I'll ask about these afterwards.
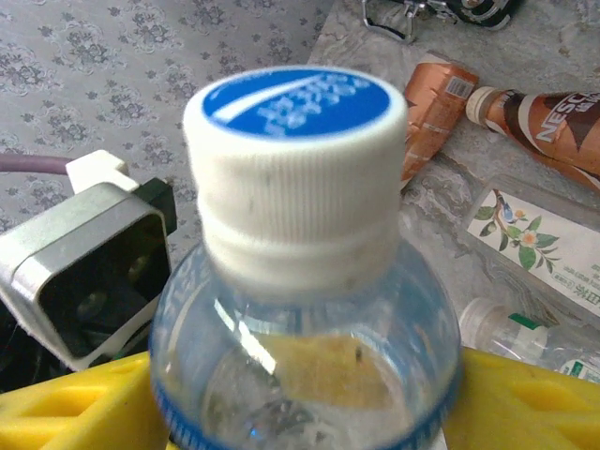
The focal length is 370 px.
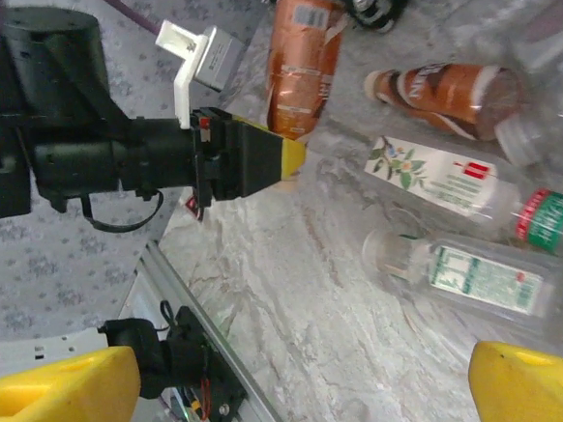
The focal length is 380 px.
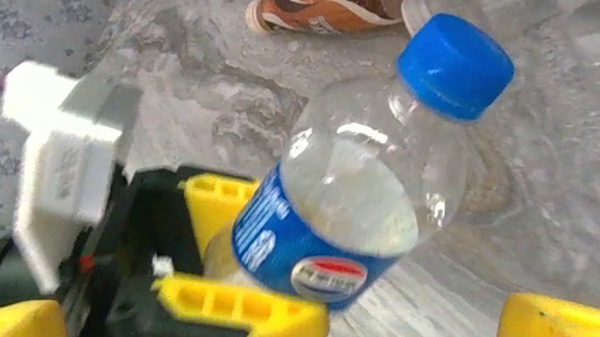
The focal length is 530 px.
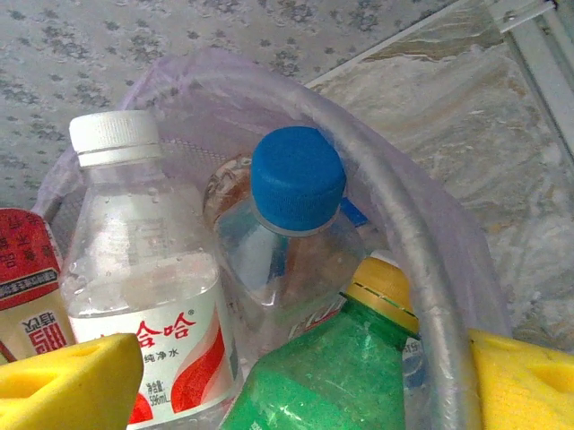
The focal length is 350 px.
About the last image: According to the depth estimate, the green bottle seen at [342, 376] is 10.4 cm from the camera.
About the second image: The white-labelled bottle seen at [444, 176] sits 24.4 cm from the gripper's fingertips.
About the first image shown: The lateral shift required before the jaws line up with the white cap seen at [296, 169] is 0.2 cm left.
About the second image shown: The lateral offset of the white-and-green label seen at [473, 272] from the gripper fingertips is 12.2 cm right.
